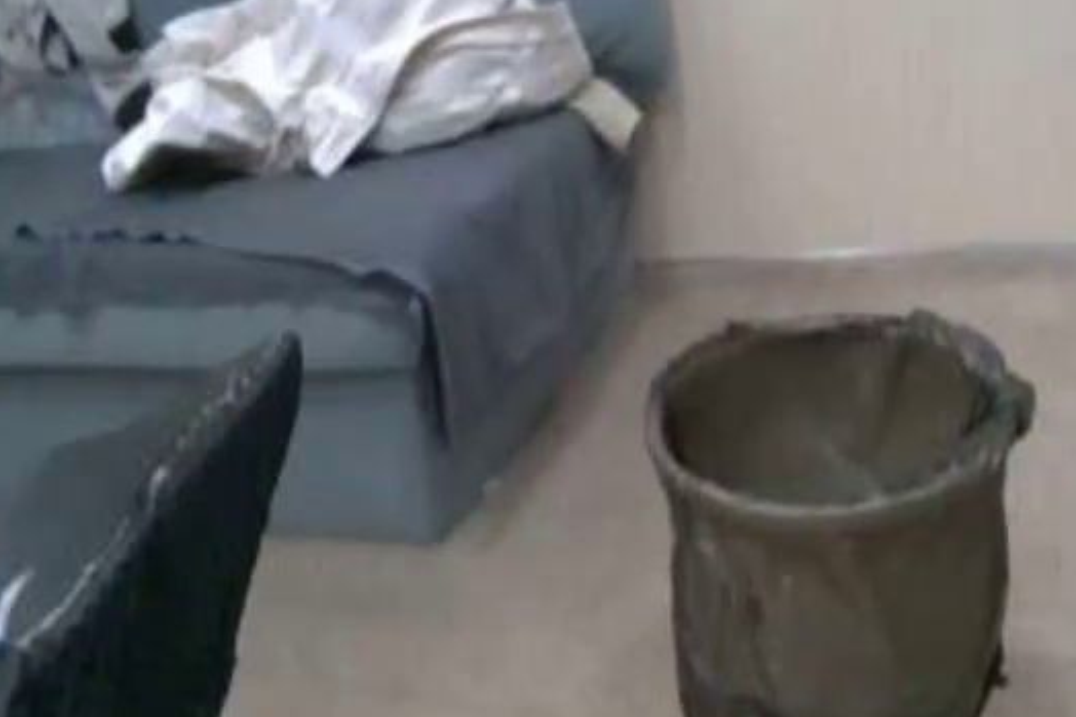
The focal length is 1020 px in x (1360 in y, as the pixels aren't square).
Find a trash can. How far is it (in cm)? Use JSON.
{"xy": [838, 600], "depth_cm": 59.1}
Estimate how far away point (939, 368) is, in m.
0.727
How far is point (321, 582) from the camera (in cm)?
110.0
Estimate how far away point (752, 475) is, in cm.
78.9
